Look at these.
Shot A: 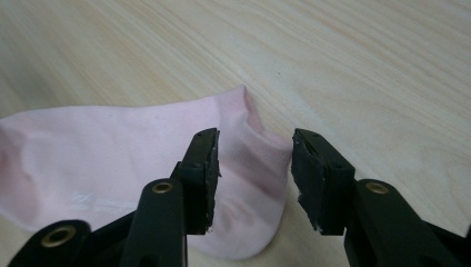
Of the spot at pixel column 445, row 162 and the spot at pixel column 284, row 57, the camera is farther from the spot at pixel column 284, row 57.
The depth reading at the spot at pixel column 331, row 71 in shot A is 154 mm.
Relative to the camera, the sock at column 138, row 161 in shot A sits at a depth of 148 mm.
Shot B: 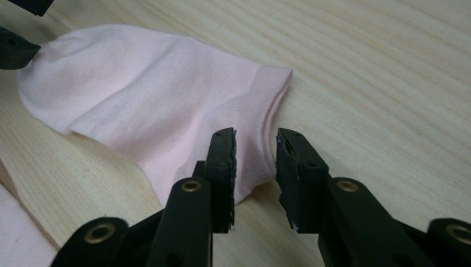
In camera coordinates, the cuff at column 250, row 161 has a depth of 101 mm.
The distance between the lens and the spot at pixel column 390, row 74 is 133 mm.
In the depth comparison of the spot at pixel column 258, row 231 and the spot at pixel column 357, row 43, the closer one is the spot at pixel column 258, row 231.
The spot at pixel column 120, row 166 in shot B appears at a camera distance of 131 mm.
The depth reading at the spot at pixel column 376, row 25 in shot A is 162 mm.
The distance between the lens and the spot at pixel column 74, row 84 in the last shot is 137 mm.
